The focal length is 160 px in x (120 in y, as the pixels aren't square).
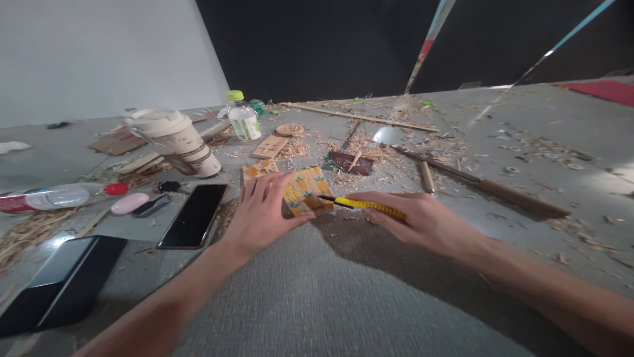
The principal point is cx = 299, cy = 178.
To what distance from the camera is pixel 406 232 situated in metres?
0.180

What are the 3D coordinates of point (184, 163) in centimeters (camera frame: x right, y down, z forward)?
(-22.5, -3.8, 30.6)

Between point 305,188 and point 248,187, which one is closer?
point 248,187

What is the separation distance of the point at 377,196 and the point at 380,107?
1.967 feet

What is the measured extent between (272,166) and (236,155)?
0.444ft

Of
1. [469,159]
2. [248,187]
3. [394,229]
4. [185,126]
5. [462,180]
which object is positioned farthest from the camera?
[469,159]

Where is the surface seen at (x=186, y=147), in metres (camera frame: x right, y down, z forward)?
(-0.207, -0.075, 0.287)

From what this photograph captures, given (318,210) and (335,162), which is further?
(335,162)

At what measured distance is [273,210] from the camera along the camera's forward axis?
218 mm

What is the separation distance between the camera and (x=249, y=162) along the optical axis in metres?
0.412

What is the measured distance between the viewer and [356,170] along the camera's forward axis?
0.362 m

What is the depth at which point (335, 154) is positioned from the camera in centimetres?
39.8

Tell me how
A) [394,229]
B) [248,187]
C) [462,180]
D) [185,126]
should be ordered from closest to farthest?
1. [394,229]
2. [248,187]
3. [185,126]
4. [462,180]

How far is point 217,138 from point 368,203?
0.515 meters

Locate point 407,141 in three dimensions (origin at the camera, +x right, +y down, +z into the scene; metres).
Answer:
(0.307, -0.137, 0.441)

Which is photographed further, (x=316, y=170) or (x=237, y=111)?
(x=237, y=111)

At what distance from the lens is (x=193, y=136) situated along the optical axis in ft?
0.961

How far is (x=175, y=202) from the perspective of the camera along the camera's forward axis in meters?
0.341

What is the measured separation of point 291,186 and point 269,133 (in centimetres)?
33.1

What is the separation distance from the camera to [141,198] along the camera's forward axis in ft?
1.092

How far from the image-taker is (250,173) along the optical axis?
36.5cm

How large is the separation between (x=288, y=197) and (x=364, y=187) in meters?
0.167

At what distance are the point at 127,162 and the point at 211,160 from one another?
31.2cm
